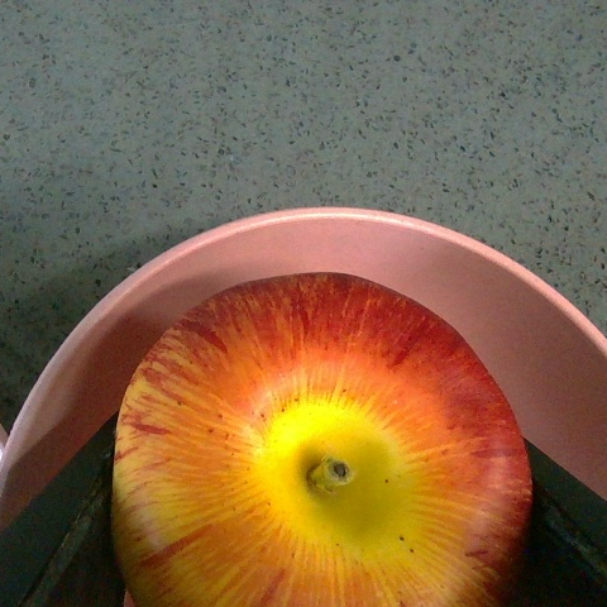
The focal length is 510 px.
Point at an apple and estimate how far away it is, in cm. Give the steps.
Location: (320, 448)
Opposite edges: (116, 440), (522, 440)
Apparent span = 522 - 116 = 406 px
Actual span ≈ 6.0 cm
Depth = focal length × actual span / apparent span = 510 × 6.0 / 406 = 7.5 cm
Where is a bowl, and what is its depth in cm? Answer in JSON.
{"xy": [425, 259], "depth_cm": 11.8}
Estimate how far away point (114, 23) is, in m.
0.210
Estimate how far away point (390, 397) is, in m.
0.073
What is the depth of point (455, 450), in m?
0.071
